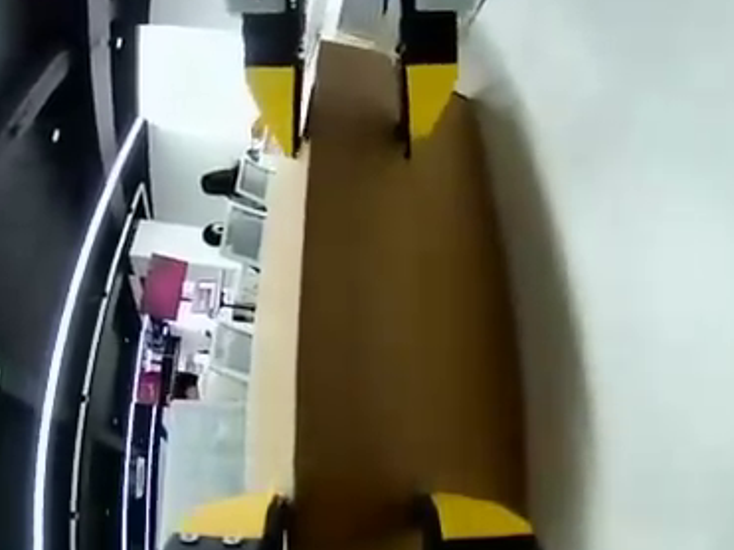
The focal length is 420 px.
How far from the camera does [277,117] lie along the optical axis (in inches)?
6.63

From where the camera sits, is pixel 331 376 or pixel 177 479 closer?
pixel 331 376

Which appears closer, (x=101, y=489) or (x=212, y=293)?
(x=212, y=293)

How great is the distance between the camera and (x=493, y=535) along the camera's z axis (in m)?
0.082

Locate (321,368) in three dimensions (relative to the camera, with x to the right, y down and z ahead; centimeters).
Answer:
(-1.4, 2.9, 12.8)

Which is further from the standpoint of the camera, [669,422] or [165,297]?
[165,297]

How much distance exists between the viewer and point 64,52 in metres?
2.739

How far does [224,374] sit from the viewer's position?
2313mm

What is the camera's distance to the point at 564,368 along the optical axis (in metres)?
0.143

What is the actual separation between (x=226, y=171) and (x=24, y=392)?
2.767 metres

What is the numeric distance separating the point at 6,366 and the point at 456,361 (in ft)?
12.648

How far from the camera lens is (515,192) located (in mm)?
189

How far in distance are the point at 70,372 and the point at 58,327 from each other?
2.612 ft

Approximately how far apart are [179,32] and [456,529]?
5.354 m

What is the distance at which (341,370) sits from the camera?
0.130 metres

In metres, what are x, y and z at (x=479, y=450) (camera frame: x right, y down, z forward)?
(0.042, 0.063, 0.139)

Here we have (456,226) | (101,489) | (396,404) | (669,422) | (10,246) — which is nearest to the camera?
(669,422)

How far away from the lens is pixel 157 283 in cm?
333.1

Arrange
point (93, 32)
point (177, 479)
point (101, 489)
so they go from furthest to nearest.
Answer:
point (101, 489)
point (93, 32)
point (177, 479)

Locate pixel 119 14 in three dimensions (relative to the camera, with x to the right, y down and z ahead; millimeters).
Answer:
(-2691, -3037, 3410)

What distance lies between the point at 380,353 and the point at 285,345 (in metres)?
0.032

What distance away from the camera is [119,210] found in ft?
16.575

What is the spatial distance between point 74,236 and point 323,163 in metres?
4.791
